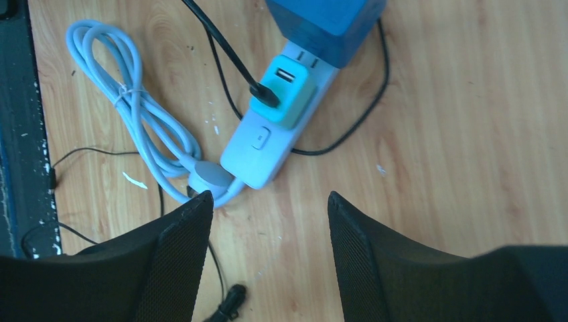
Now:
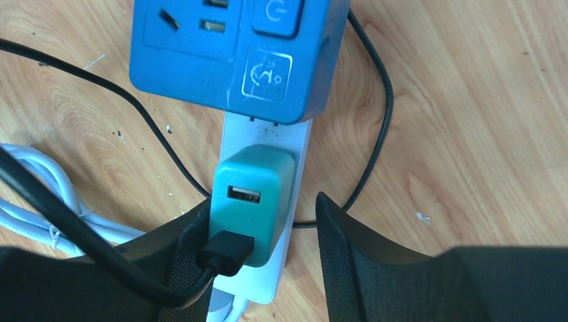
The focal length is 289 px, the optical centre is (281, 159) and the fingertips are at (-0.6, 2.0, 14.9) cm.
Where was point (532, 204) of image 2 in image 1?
[450, 179]
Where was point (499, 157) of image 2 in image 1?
[439, 142]
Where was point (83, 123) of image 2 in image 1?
[167, 32]
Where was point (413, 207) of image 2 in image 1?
[377, 160]
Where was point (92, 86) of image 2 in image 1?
[187, 11]
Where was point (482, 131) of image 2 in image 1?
[434, 122]
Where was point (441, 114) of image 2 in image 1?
[413, 104]
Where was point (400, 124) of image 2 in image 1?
[387, 102]
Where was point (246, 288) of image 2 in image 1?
[247, 170]
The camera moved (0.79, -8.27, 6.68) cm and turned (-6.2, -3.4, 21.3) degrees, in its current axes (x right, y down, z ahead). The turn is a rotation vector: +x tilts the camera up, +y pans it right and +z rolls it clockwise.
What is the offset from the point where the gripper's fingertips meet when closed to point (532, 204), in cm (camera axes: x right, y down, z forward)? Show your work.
In image 1: (450, 179)
Lens distortion: small
With the camera's turn undone = (450, 179) rotated by (6.2, 3.4, -21.3) degrees = (465, 80)
Parallax in y = 80 - 204 = -124 px
Pixels from centre = 80 - 159 = -79 px
Depth = (focal length * move down - pixels from centre * move ahead) / parallax = (289 * (-8.27) - (-79) * 6.68) / (-124) = (-2390.03 - (-527.72)) / (-124) = -1862.31 / (-124) = 15.0 cm
Right of the camera: about 13.2 cm
Down from the camera: about 2.4 cm
From the fingertips = (right, down, depth) - fingertips = (13.2, 2.4, 15.0) - (-0.6, 2.0, 14.9) = (13.8, 0.4, 0.1) cm
Between the fingers? no
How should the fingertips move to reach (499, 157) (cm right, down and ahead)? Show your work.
In image 1: (439, 142)
Lens distortion: small
With the camera's turn undone = (439, 142) rotated by (6.2, 3.4, -21.3) degrees = (442, 47)
Parallax in y = 47 - 157 = -110 px
Pixels from centre = 47 - 159 = -112 px
Depth = (focal length * move down - pixels from centre * move ahead) / parallax = (289 * (-8.27) - (-112) * 6.68) / (-110) = (-2390.03 - (-748.16)) / (-110) = -1641.87 / (-110) = 14.9 cm
Right of the camera: about 11.4 cm
Down from the camera: about -0.1 cm
From the fingertips = (right, down, depth) - fingertips = (11.4, -0.1, 14.9) - (-0.6, 2.0, 14.9) = (12.0, -2.1, 0.0) cm
Between the fingers? no
